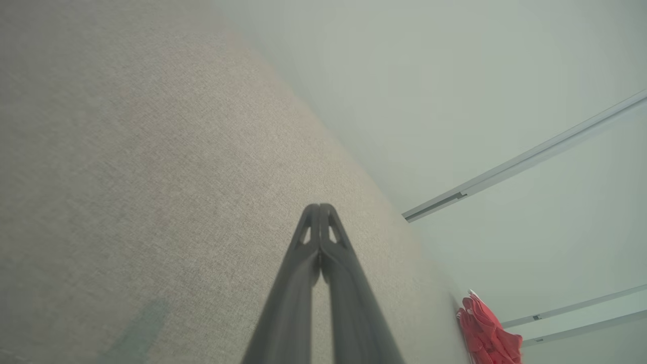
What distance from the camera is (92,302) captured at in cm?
12.4

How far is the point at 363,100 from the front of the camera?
0.778 metres

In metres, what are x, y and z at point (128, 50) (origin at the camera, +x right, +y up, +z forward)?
(-0.167, 0.123, 0.206)

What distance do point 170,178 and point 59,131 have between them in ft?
0.219

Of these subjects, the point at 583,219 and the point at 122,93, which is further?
the point at 583,219

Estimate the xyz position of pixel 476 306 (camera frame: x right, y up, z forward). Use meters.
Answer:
(0.320, -0.236, 0.506)

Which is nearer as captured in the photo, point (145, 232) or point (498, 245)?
point (145, 232)

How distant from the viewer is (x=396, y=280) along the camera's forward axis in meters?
0.370

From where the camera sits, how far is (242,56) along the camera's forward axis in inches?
14.17

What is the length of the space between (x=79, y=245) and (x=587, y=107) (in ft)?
3.636

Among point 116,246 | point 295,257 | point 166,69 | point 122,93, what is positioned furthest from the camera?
point 166,69

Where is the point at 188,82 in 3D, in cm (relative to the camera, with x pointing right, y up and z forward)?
(-13.2, 10.9, 24.0)

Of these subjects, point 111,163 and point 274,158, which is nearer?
point 111,163

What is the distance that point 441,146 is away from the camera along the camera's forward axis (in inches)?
32.75

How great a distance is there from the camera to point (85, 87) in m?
0.164

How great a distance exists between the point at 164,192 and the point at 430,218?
1.010 meters

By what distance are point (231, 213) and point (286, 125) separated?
7.17 inches

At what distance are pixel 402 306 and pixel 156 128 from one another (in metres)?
0.356

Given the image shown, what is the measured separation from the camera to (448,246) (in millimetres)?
1090

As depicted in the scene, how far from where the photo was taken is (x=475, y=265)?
3.690 feet

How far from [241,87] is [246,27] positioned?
535 mm

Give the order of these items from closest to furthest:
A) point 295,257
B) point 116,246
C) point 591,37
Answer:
point 295,257, point 116,246, point 591,37

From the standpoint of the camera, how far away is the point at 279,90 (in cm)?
39.6
